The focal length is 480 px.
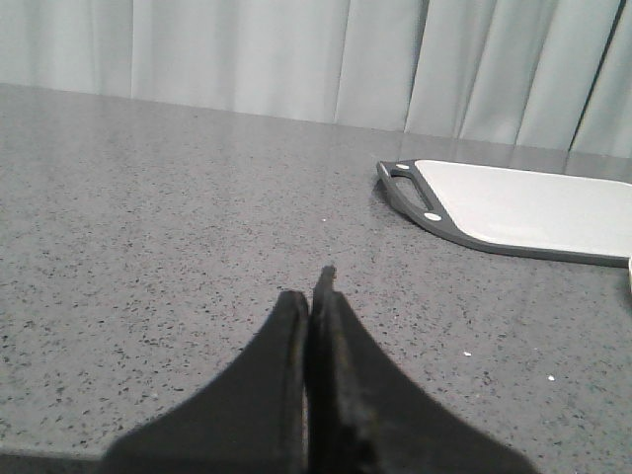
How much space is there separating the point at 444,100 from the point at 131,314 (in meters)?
0.63

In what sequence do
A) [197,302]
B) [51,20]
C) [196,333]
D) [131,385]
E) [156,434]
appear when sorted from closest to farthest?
[156,434]
[131,385]
[196,333]
[197,302]
[51,20]

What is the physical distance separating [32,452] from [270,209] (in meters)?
0.27

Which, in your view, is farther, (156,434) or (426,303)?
(426,303)

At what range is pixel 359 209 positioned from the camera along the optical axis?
17.58 inches

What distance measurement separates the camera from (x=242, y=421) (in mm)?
64

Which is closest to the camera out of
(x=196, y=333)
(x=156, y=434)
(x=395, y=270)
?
(x=156, y=434)

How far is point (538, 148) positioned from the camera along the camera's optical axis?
787mm

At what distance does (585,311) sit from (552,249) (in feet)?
0.26

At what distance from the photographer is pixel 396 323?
0.29 metres

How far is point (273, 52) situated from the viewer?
730 millimetres

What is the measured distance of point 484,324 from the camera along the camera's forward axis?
11.68 inches

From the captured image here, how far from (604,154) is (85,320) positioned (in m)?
0.83

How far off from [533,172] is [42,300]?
1.838 feet

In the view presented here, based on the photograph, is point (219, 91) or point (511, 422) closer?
point (511, 422)

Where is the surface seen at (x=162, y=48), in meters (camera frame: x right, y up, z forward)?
(-0.230, 0.247, 0.724)

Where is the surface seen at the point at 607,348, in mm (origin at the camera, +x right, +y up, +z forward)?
(173, -79, 290)

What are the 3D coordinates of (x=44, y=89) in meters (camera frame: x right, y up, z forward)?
(-0.417, 0.193, 0.750)

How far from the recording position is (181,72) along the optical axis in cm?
74.1

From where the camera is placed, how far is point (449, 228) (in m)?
0.41

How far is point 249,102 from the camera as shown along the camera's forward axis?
763 millimetres

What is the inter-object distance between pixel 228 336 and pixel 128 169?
0.906 feet

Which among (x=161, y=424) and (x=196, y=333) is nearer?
(x=161, y=424)
